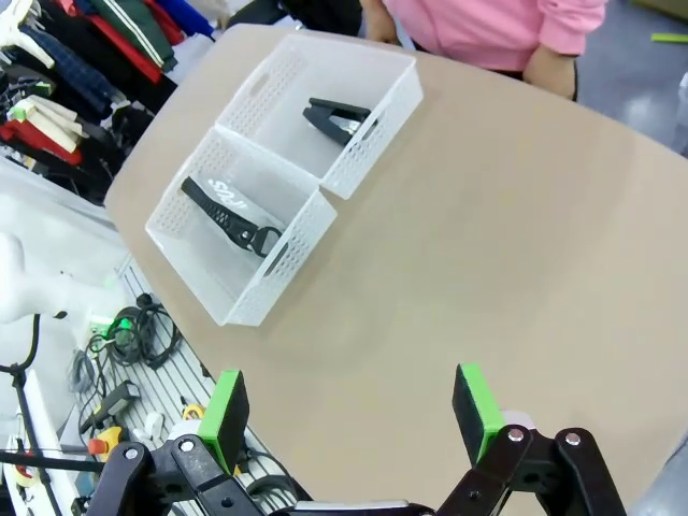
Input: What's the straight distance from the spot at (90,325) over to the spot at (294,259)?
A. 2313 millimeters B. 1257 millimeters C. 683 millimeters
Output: C
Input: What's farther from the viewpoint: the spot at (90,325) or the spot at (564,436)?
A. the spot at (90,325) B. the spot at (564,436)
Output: A
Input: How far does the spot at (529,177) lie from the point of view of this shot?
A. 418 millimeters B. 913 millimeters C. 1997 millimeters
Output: A
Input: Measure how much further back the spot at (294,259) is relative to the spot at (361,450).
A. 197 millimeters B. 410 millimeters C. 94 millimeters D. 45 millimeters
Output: C
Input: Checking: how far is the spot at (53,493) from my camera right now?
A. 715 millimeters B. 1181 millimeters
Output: A
